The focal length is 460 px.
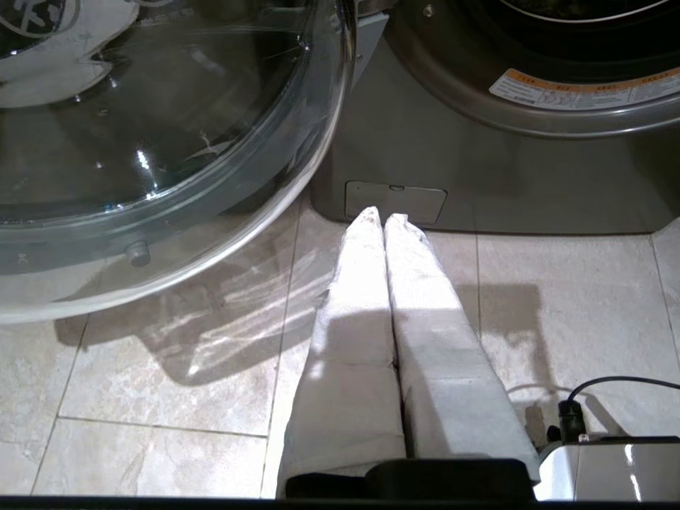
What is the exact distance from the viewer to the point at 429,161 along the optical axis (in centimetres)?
68.7

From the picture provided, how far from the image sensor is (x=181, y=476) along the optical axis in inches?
27.09

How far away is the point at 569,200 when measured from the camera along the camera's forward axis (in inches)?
30.07

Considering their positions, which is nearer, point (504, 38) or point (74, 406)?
point (504, 38)

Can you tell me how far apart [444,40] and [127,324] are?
2.174 feet

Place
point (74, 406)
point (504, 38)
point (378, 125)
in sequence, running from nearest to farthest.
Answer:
point (504, 38)
point (378, 125)
point (74, 406)

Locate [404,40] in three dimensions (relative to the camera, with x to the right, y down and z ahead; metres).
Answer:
(0.072, -0.242, 0.520)

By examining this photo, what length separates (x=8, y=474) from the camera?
0.683m

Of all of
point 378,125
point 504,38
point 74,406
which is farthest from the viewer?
point 74,406

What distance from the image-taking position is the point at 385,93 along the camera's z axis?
1.891ft

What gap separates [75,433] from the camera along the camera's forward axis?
71.1 cm

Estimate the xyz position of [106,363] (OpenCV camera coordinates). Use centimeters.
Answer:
(-39.0, 18.1, 76.0)

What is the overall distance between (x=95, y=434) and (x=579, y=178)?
85.0 cm

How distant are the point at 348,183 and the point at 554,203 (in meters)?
0.348

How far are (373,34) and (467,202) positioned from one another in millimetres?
413

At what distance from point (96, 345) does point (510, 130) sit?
0.730 meters

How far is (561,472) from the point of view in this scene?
0.471 m

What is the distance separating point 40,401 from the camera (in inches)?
28.77

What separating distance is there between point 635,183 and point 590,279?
200 mm

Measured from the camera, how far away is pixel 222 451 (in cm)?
70.6

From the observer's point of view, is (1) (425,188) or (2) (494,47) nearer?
(2) (494,47)

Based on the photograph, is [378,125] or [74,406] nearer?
[378,125]

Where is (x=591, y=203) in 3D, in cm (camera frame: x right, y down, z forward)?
(42.1, -8.6, 76.9)
